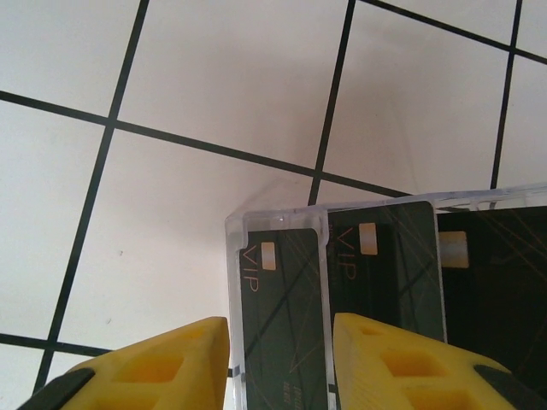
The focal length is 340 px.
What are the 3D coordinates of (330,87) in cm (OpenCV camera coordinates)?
(2.9, -6.2, 17.3)

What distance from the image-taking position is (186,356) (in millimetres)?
69

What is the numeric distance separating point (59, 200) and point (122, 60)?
7.0 cm

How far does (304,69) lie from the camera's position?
6.75 inches

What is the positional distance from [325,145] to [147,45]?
0.321 ft

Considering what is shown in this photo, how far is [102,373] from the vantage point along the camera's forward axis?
0.062 m

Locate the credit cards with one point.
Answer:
(282, 307)

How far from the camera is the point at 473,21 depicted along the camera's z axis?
19.2cm

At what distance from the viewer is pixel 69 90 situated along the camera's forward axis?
0.151 m

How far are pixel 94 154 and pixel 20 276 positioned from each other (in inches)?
2.39

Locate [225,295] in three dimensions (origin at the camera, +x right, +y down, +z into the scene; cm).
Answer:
(-2.2, 4.1, 15.7)

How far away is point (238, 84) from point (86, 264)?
10.8 cm

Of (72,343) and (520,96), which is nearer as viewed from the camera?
(72,343)

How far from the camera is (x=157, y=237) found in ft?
0.503

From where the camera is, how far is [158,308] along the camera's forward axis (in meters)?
0.151

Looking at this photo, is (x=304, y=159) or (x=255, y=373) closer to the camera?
(x=255, y=373)

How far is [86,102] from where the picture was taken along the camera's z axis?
0.499 feet
